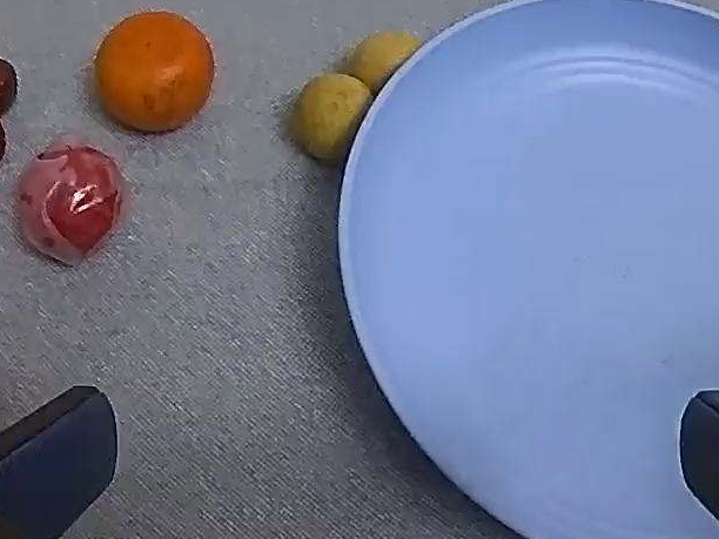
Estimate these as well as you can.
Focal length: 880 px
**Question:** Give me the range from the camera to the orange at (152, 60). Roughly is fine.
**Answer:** 26 centimetres.

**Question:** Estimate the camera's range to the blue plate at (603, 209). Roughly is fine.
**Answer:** 27 centimetres.

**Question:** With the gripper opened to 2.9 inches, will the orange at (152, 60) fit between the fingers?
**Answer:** Yep.

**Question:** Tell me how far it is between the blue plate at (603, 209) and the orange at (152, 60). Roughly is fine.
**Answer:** 15 centimetres.

